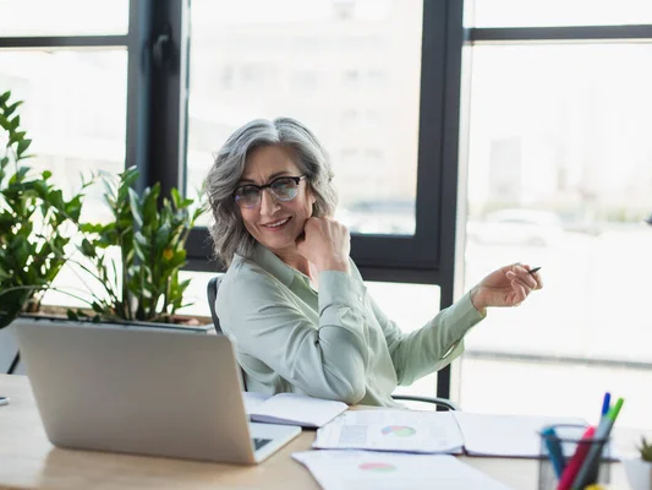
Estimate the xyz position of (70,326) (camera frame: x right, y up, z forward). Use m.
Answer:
(-0.41, -0.13, 1.39)

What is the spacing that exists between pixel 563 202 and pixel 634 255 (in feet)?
1.00

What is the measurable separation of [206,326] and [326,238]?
0.97m

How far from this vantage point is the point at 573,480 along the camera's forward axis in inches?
42.3

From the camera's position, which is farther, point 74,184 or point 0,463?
point 74,184

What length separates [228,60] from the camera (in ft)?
11.2

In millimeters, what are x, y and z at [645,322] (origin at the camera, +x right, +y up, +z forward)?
(1132, -275, 3126)

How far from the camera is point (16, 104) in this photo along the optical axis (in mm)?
3070

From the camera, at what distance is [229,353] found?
1.31m

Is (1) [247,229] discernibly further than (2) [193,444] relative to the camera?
Yes

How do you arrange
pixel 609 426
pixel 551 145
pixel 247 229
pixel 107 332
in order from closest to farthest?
pixel 609 426 < pixel 107 332 < pixel 247 229 < pixel 551 145

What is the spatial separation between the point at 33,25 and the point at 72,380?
2543mm

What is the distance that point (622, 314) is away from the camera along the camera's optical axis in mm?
3135

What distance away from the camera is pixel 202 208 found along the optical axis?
9.88 feet

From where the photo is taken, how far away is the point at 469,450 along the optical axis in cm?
145

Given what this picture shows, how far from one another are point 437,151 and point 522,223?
1.35 ft

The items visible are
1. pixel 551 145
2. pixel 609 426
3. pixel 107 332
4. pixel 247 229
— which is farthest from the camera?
pixel 551 145

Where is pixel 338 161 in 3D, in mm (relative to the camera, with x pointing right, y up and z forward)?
(46, 313, 3290)

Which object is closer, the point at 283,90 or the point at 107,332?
the point at 107,332

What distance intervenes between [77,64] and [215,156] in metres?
1.49

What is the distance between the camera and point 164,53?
340 centimetres

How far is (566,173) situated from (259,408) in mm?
1804

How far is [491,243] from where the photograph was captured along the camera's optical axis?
127 inches
